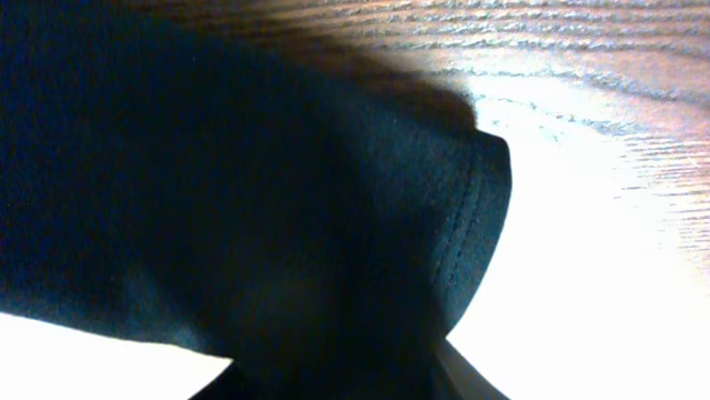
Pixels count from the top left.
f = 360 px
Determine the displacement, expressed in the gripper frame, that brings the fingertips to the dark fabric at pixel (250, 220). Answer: left: 0.028 m / up: 0.025 m / forward: 0.015 m
